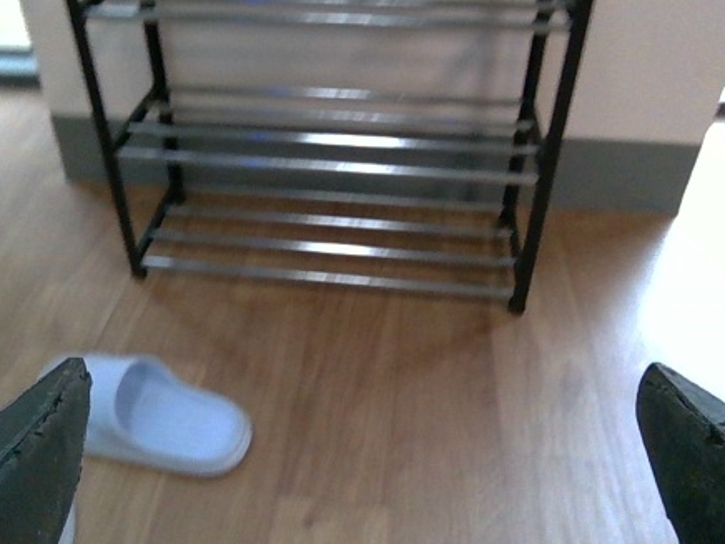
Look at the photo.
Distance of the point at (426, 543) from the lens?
about 60.0 centimeters
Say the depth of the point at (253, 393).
about 70.2 centimeters
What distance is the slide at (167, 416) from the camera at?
about 64.1 centimeters
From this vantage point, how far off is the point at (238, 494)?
about 62.1 centimeters
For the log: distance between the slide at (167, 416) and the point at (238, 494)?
about 10.2 centimeters
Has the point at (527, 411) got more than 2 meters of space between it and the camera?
no
